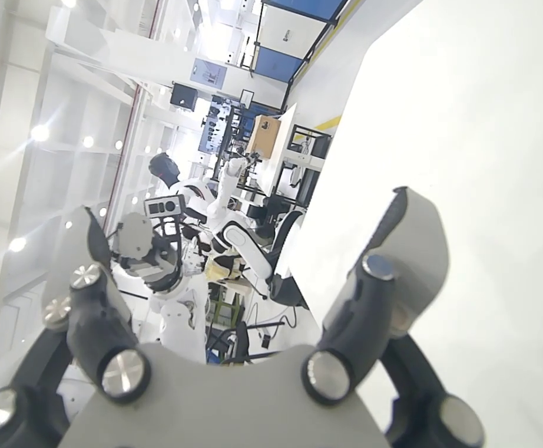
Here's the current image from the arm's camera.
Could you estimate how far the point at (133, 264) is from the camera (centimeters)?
~35.2 centimeters
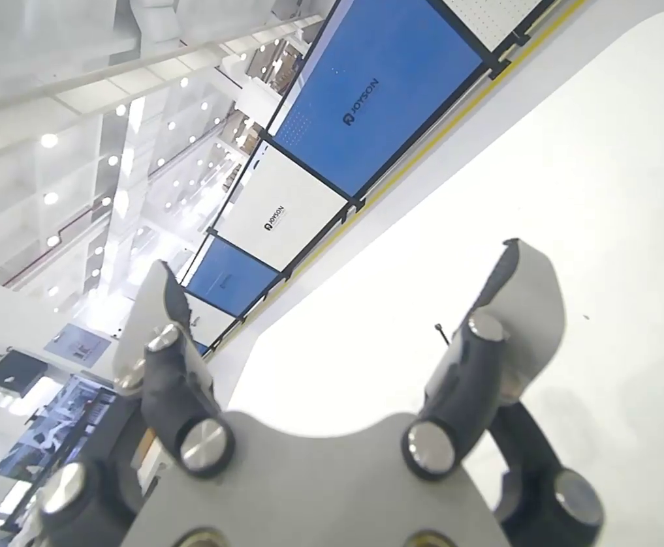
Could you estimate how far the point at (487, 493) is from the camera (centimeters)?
~20.5 centimeters
